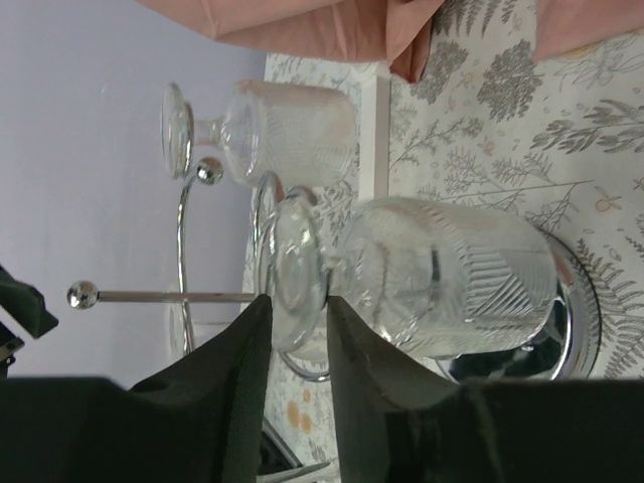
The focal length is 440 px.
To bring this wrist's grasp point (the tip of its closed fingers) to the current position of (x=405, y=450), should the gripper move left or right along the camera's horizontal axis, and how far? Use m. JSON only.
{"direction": "right", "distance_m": 0.018}

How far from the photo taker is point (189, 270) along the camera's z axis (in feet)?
2.717

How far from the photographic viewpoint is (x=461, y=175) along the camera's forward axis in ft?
1.321

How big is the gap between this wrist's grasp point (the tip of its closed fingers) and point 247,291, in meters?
0.721

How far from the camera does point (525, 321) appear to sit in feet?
0.626

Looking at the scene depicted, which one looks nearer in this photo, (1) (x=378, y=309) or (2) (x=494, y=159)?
(1) (x=378, y=309)

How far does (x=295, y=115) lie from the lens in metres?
0.273

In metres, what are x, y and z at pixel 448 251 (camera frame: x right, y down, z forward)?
(0.050, 0.004, 0.175)

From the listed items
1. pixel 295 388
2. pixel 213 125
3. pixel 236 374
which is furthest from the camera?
pixel 295 388

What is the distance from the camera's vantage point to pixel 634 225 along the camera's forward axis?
0.922 ft

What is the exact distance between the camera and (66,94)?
699 mm

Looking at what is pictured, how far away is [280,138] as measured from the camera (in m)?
0.266

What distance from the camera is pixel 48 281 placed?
714 millimetres

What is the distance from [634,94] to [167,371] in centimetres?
32.9

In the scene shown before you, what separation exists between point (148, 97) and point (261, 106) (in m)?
0.596

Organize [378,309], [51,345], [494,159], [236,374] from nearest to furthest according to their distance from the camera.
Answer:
1. [236,374]
2. [378,309]
3. [494,159]
4. [51,345]

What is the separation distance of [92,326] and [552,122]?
75.8 cm

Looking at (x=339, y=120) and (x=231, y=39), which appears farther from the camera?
(x=231, y=39)

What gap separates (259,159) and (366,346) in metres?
0.188

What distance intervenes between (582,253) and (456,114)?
6.81 inches

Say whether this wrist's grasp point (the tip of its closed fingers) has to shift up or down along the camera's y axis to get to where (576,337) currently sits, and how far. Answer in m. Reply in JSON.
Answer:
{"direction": "down", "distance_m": 0.046}

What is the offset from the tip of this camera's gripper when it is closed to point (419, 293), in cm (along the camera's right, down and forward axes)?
(4.5, 0.0, 2.2)

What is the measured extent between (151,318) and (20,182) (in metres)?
0.318

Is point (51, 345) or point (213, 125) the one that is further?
point (51, 345)

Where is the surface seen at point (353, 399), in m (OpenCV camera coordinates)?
(0.006, 0.029, 0.078)

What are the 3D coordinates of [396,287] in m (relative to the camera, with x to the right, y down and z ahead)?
(0.029, 0.018, 0.171)

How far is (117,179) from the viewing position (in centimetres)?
75.0
